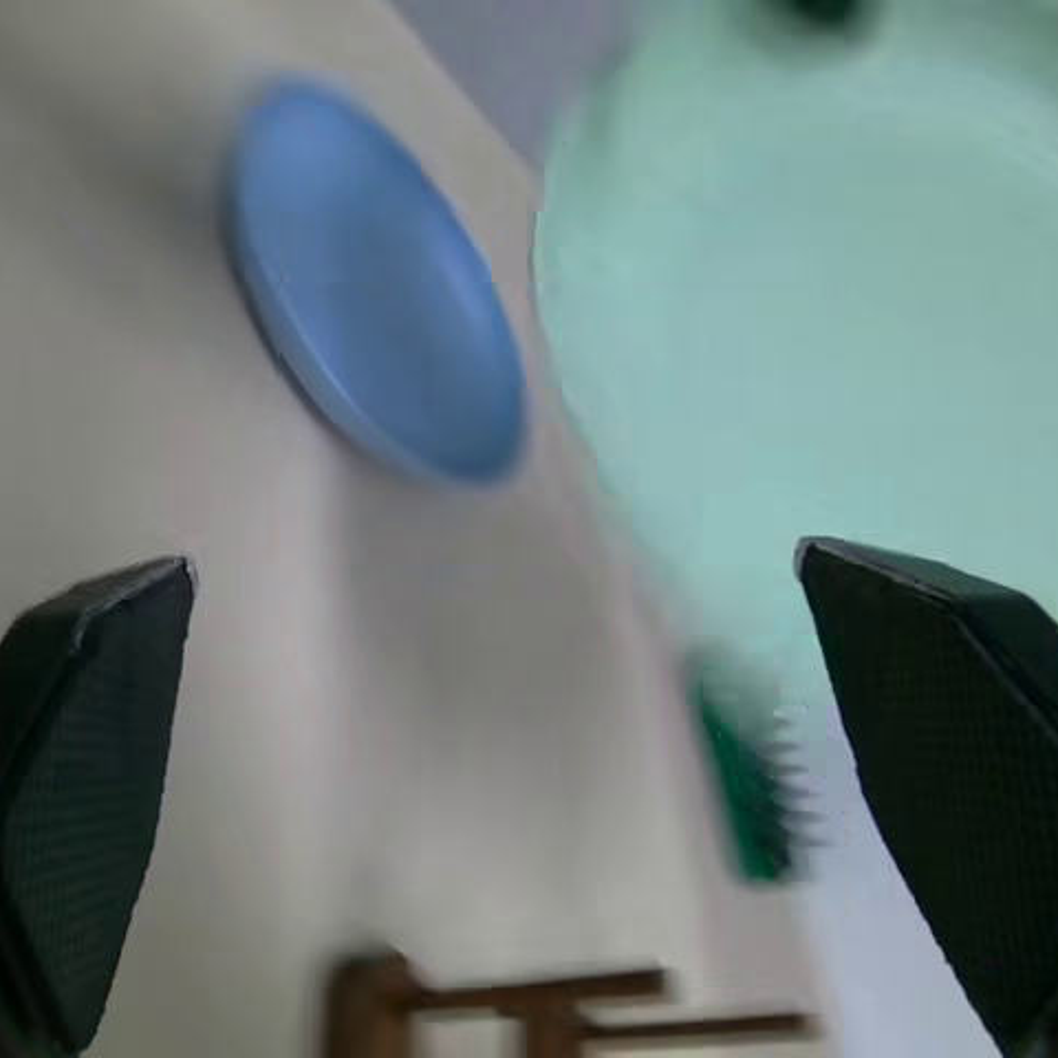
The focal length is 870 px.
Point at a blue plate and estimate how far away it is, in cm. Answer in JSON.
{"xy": [369, 292], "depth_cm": 39.4}
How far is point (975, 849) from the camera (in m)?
0.071
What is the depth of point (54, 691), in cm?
6.6
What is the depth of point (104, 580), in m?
0.089
